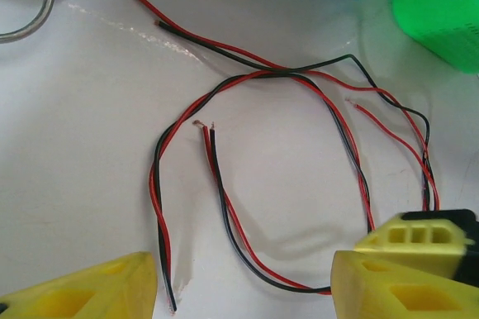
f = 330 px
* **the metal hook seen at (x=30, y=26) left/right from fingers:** left: 4.3 inches
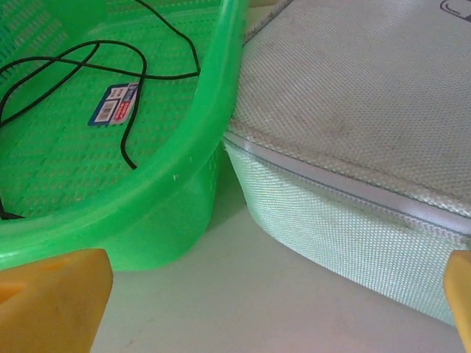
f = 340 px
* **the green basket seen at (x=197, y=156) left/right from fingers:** left: 1.0 inches
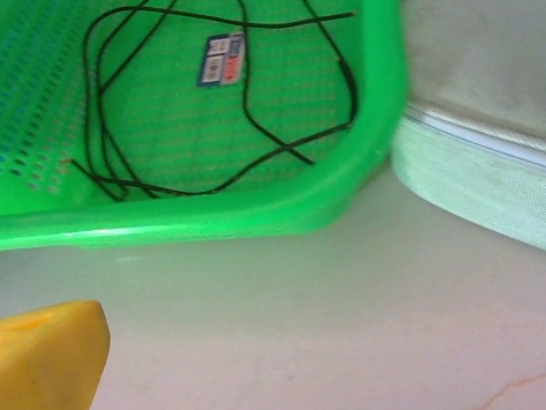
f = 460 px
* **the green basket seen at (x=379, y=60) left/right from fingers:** right: 0.8 inches
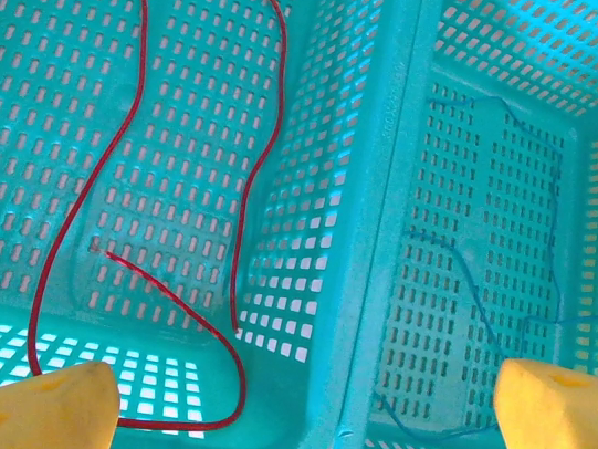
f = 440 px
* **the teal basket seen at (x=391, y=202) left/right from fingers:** right: 1.6 inches
